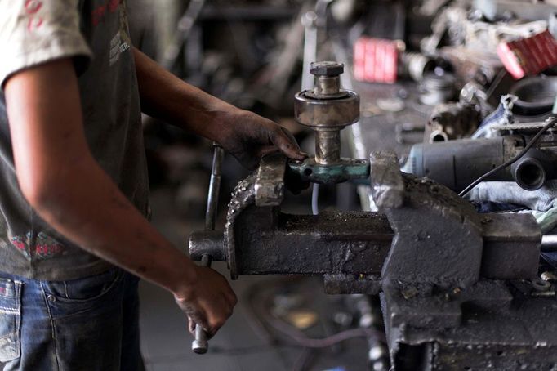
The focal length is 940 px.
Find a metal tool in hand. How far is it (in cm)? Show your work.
Location: (209, 226)
Opposite edges: (198, 352), (217, 145)
Size in the image = sqrt((217 - 198)^2 + (352 - 145)^2) = 208 px
Real size ≈ 29.6 cm
Depth = focal length * real size / size in the image = 940 * 29.6 / 208 = 133.8 cm
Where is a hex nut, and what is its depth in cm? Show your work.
Location: (327, 69)
Opposite edges: (309, 69), (344, 69)
Size in the image = 344 - 309 = 35 px
Real size ≈ 4.4 cm
Depth = focal length * real size / size in the image = 940 * 4.4 / 35 = 118.2 cm
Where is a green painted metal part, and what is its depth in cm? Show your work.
Location: (331, 171)
Opposite edges: (291, 170), (368, 171)
Size in the image = sqrt((368 - 291)^2 + (171 - 170)^2) = 77 px
Real size ≈ 10.3 cm
Depth = focal length * real size / size in the image = 940 * 10.3 / 77 = 125.7 cm
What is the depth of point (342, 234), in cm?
120.5
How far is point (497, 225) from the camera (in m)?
1.18
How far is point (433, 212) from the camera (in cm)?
114.3
